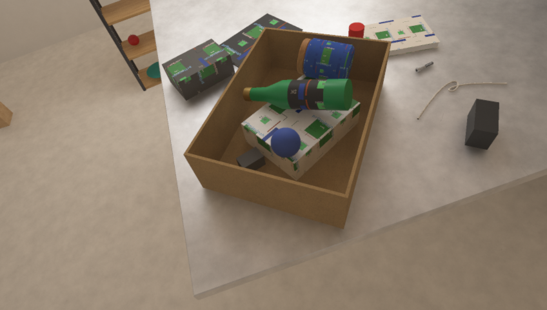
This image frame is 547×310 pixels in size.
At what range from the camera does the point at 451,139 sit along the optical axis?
676 millimetres

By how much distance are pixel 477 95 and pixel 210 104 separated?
63.4 cm

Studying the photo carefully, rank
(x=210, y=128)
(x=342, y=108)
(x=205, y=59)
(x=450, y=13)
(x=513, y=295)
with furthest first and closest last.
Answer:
(x=513, y=295)
(x=450, y=13)
(x=205, y=59)
(x=210, y=128)
(x=342, y=108)

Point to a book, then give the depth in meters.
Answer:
(403, 35), 0.868 meters

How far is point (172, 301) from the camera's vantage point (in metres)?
1.29

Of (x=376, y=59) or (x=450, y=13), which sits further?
(x=450, y=13)

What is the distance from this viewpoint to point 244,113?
0.78m

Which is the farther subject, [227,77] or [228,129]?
[227,77]

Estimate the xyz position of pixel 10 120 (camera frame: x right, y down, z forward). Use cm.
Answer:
(-168.3, -22.1, 206.2)

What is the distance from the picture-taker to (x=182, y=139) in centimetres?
76.8

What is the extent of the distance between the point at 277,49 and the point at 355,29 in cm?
20.0

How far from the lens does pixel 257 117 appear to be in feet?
2.26

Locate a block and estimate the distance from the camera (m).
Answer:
(482, 124), 0.627 m

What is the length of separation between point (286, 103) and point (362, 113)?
203 millimetres

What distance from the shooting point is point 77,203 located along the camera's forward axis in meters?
1.63

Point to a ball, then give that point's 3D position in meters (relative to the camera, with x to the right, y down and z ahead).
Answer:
(285, 142), at (0.021, -0.022, 0.575)

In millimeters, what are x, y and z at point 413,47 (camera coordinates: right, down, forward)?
(364, -280, 839)

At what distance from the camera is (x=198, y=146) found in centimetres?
61.7

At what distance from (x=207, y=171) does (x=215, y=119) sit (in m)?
0.12

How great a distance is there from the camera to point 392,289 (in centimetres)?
121.9
